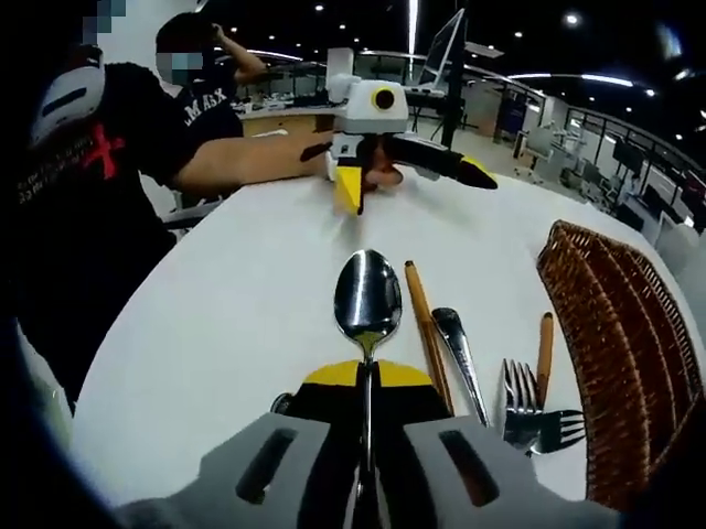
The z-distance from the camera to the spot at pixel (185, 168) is 29 centimetres.
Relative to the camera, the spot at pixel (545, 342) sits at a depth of 13 centimetres.
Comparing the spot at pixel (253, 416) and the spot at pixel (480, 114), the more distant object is the spot at pixel (480, 114).
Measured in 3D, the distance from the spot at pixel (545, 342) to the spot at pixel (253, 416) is 20 centimetres.
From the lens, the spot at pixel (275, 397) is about 11 centimetres away.
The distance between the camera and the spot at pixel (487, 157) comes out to 346 centimetres.
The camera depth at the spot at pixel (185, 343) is 12 centimetres.
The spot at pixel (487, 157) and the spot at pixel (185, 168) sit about 434 centimetres from each other.
